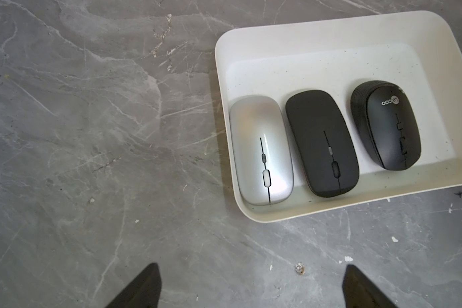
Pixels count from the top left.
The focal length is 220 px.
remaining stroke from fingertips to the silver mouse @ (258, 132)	15 centimetres.
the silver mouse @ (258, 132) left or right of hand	Right.
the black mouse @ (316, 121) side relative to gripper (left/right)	Right.
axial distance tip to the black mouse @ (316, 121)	16 centimetres.
